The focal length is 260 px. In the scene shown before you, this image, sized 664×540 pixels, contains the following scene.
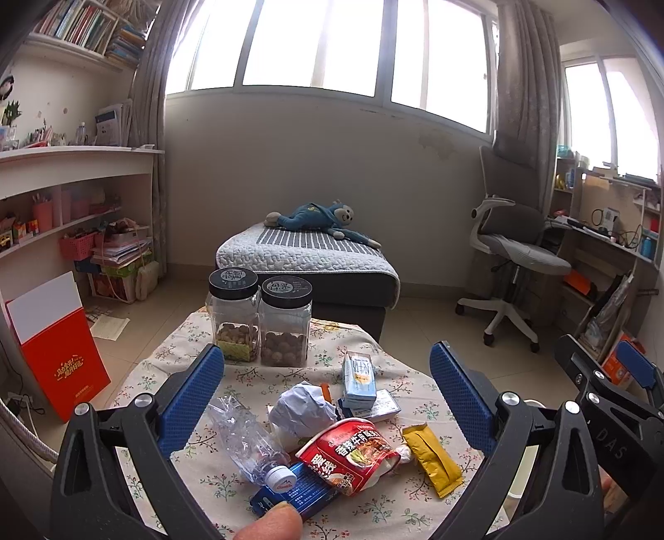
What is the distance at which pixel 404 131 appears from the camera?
118.4cm

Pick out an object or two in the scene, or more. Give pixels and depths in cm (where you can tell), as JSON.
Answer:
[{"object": "bench", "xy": [166, 357], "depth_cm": 43.0}, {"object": "red noodle cup", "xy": [349, 455], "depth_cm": 24.1}, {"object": "crumpled paper ball", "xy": [301, 409], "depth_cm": 27.6}, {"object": "blue packet", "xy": [297, 494]}, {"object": "crushed bottle", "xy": [248, 436], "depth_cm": 31.1}]

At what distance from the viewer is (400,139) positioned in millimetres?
1200

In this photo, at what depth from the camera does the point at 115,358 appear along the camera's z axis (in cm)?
67.0

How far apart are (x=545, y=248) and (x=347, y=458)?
1729 mm

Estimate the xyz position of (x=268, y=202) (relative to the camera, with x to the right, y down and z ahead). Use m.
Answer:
(-0.306, -0.378, 1.277)

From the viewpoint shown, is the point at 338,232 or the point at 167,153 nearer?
the point at 338,232

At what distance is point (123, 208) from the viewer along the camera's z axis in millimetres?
1058

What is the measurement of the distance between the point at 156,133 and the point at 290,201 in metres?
0.849

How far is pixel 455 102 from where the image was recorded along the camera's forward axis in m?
1.153

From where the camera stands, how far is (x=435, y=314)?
1.331 meters

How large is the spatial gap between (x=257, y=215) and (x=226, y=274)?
0.919 m

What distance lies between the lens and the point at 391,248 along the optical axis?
1414mm

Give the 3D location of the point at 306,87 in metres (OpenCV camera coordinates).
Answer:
(-0.108, -0.976, 1.070)

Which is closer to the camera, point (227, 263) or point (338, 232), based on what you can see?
point (227, 263)

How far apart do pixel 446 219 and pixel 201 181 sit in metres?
1.401

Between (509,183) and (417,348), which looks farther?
(509,183)

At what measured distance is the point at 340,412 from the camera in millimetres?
376
